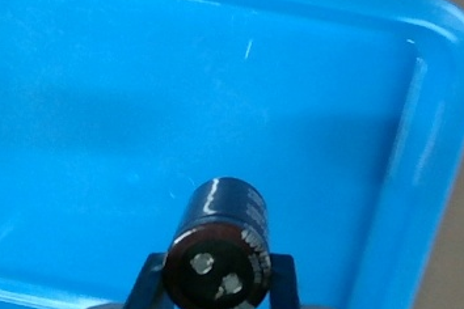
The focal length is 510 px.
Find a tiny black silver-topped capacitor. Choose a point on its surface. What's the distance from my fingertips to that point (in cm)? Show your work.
Where the fingertips would meet: pixel (218, 302), depth: about 16.4 cm
Tiny black silver-topped capacitor: pixel (215, 274), depth: about 14.8 cm
Ahead = object depth - fingertip depth = 14.8 - 16.4 = -1.6 cm
Right of the fingertips: about 0.0 cm
Down from the fingertips: about -1.4 cm
Straight-line distance = sqrt(ahead^2 + right^2 + down^2) = sqrt((-1.6)^2 + 0.0^2 + (-1.4)^2) = 2.1 cm
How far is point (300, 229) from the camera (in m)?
0.302
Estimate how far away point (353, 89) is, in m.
0.271
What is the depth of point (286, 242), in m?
0.305
